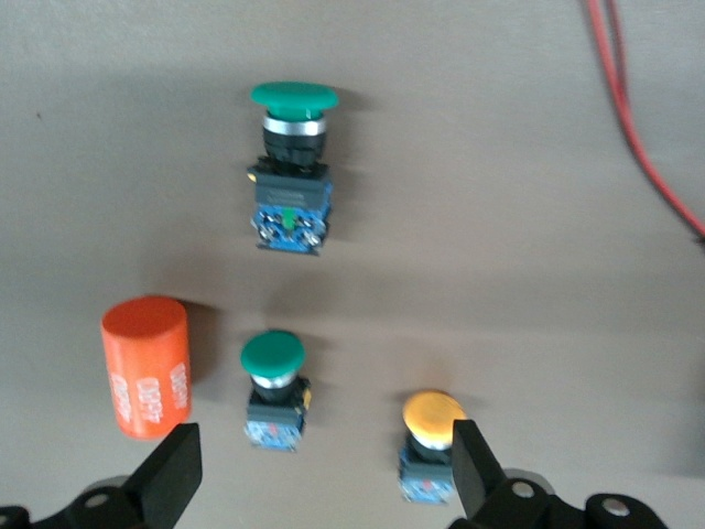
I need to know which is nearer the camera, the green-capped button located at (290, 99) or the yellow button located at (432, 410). The green-capped button.
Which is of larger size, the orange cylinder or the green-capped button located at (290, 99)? The orange cylinder.
